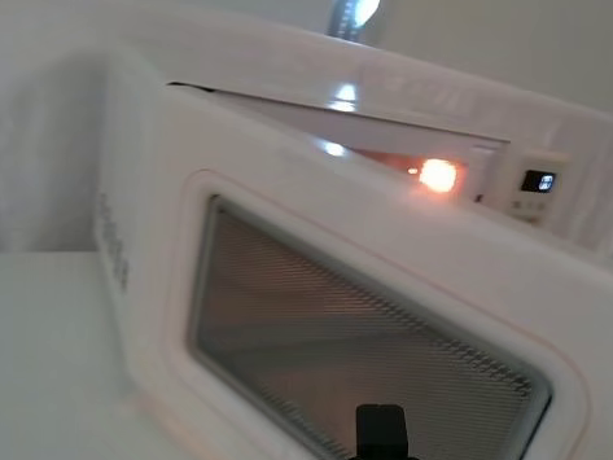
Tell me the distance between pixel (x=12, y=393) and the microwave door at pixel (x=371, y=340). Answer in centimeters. 29.7
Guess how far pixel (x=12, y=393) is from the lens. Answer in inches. 16.1
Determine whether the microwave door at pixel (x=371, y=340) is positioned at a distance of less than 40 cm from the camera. yes
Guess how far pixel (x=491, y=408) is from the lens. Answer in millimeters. 242
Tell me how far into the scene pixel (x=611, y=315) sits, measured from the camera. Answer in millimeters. 195
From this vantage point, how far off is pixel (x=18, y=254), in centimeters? 60.7
